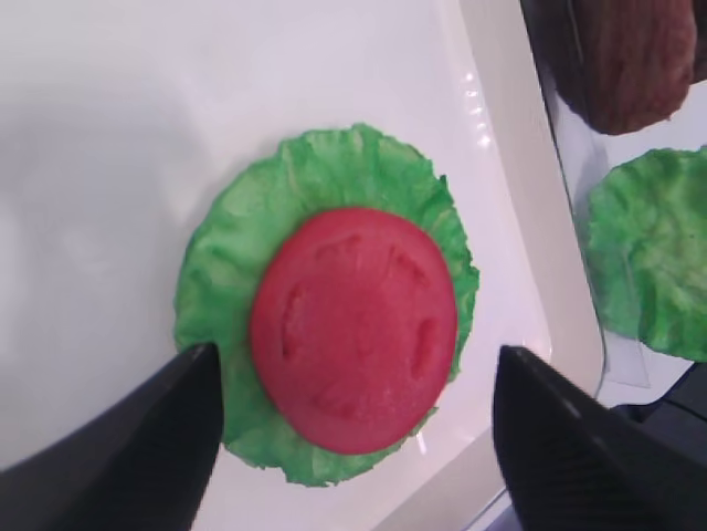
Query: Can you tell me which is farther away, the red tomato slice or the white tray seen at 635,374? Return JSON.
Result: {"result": "white tray"}
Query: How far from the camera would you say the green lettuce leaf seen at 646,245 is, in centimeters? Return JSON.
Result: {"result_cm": 28.2}
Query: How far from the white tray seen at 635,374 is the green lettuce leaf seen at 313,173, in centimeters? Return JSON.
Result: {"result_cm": 21.4}
